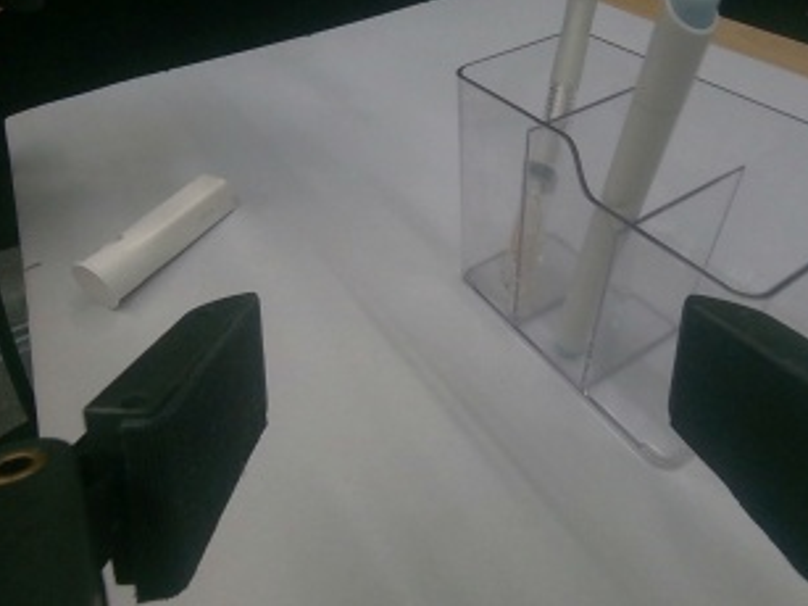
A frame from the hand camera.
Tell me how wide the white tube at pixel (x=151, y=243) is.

Approximately 2.3 centimeters.

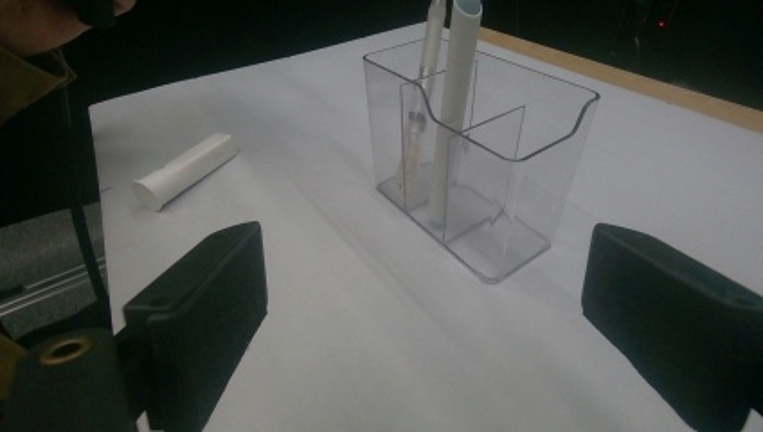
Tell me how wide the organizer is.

Approximately 12.8 centimeters.

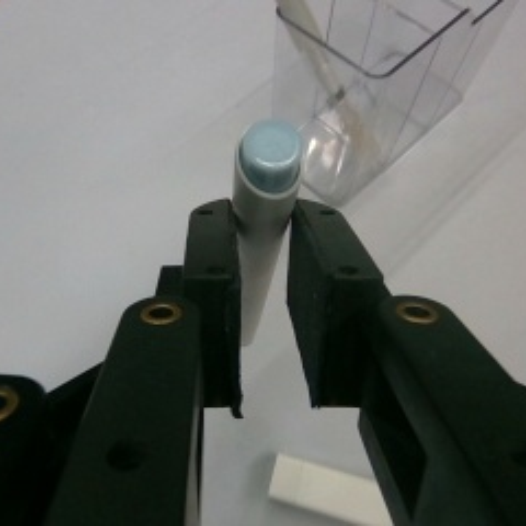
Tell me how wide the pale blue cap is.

Approximately 1.3 centimeters.

